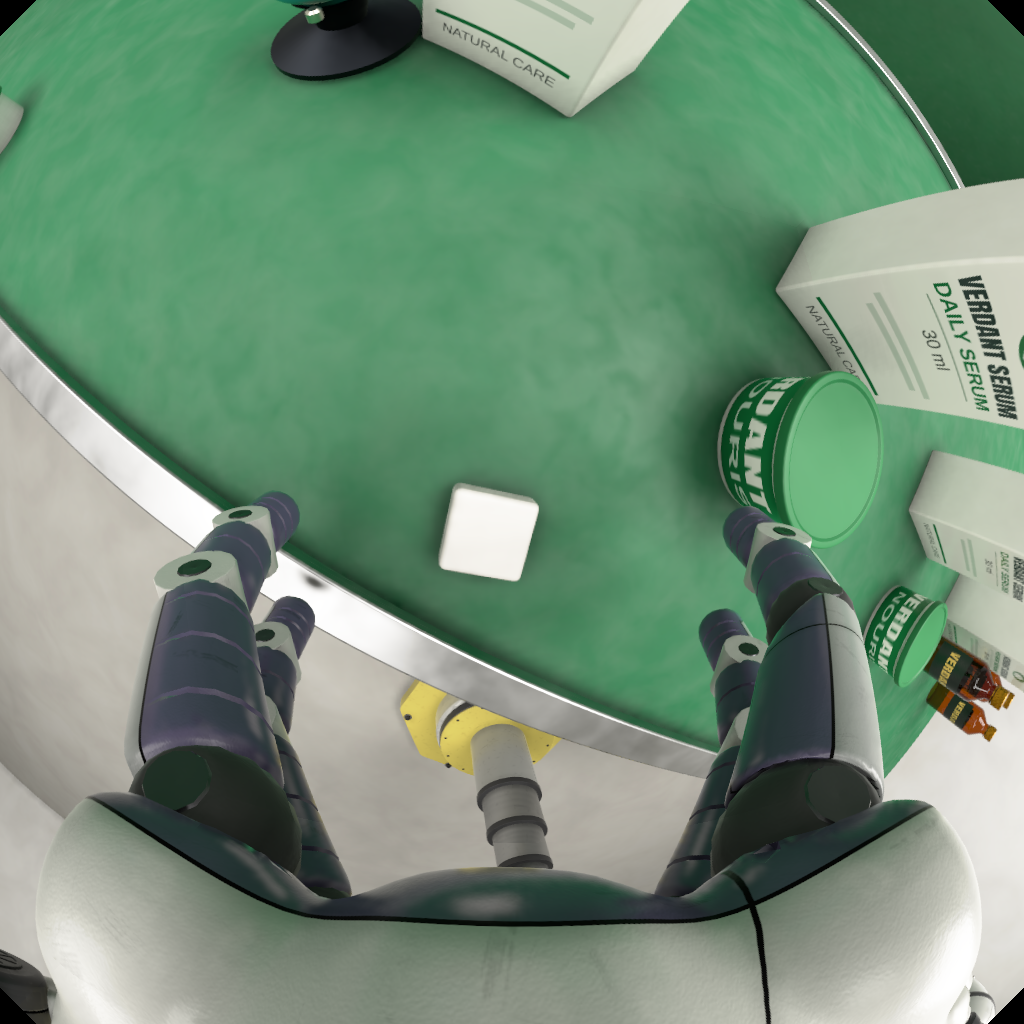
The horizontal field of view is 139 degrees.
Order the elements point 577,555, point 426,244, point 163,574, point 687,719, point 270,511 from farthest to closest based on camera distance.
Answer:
point 687,719 > point 577,555 > point 426,244 > point 270,511 > point 163,574

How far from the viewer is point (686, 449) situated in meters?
0.267

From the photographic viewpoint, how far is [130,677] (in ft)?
3.446

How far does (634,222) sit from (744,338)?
112 millimetres

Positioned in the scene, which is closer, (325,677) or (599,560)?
(599,560)

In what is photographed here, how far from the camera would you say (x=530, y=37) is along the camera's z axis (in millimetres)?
129

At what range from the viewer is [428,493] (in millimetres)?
247

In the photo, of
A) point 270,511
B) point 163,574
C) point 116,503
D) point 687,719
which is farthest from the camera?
point 116,503

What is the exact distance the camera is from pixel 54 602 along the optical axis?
3.000 feet

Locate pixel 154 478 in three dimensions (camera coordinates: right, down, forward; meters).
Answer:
(-0.222, -0.021, 0.195)

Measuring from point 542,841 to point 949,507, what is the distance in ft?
3.273

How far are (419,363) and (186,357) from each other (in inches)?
6.08

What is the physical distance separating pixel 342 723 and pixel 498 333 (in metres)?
1.411

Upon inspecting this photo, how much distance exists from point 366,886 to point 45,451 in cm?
252.4

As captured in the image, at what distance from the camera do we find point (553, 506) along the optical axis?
262 millimetres

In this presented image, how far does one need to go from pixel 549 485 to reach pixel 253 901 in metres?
0.245

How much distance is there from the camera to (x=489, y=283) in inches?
8.62

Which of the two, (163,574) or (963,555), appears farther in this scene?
(963,555)

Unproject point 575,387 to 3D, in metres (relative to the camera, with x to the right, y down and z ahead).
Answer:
(0.038, -0.075, 0.244)

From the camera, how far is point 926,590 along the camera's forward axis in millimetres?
395

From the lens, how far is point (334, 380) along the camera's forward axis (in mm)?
219

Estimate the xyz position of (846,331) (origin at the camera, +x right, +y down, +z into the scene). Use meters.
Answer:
(0.242, -0.130, 0.217)

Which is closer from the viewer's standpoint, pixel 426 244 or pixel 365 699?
pixel 426 244
